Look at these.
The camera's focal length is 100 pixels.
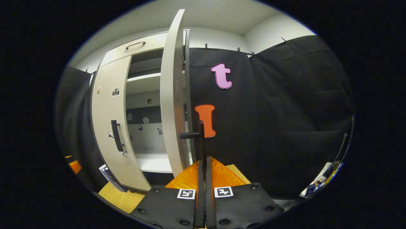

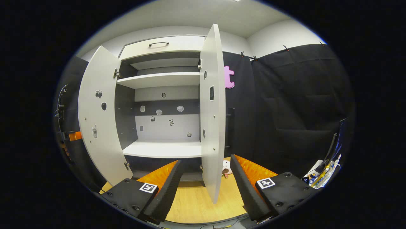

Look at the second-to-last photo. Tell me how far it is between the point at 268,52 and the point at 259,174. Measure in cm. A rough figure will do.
Roughly 157 cm in a straight line.

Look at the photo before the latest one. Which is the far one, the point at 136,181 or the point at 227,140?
My answer is the point at 227,140.

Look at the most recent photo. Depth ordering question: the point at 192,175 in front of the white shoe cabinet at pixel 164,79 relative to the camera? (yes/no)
No.

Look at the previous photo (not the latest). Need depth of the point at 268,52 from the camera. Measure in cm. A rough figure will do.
Around 71 cm.

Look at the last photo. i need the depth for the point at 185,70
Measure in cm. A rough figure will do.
It's 68 cm away.

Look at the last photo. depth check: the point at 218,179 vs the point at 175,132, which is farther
The point at 175,132 sits farther back.

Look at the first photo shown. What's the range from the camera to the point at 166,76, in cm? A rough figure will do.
I'd say 11 cm.

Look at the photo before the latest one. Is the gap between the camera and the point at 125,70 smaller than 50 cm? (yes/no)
Yes.

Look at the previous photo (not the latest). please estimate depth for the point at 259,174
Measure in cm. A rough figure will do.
Looks like 87 cm.

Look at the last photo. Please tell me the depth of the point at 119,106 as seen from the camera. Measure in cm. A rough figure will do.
I'd estimate 42 cm.

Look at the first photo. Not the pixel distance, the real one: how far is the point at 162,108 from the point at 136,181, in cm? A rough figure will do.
Just about 51 cm.

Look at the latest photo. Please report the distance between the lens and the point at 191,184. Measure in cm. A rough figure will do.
It's 58 cm away.

